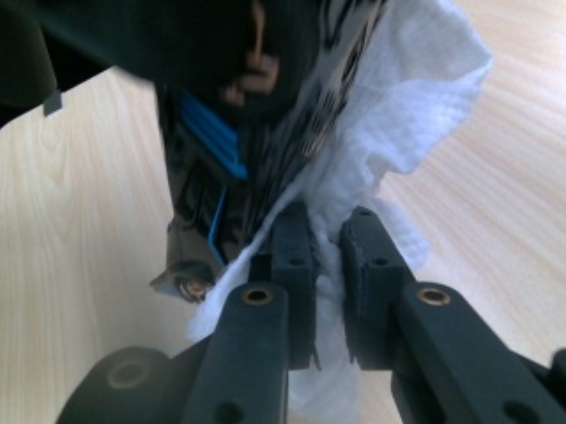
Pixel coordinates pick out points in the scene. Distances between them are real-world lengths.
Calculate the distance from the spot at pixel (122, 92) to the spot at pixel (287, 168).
14.1 in
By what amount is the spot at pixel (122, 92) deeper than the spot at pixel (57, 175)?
2.5 in
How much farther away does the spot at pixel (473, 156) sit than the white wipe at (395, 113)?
4.5 in
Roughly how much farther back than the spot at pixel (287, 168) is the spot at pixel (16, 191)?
9.3 in
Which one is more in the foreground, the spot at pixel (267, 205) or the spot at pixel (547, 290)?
The spot at pixel (267, 205)
